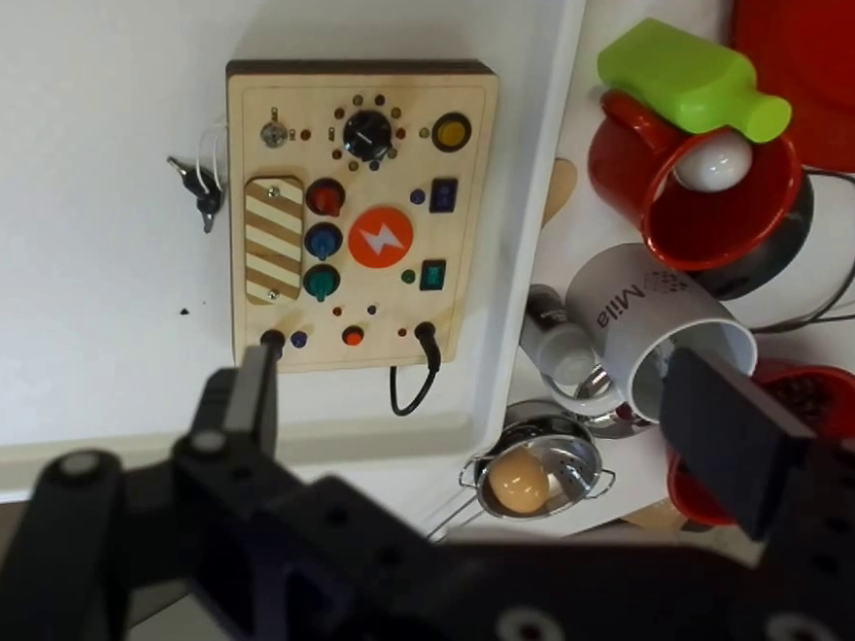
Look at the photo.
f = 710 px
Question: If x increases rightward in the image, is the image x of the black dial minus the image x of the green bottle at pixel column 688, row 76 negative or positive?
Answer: Negative

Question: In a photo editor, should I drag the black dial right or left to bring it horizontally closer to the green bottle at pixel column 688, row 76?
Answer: Right

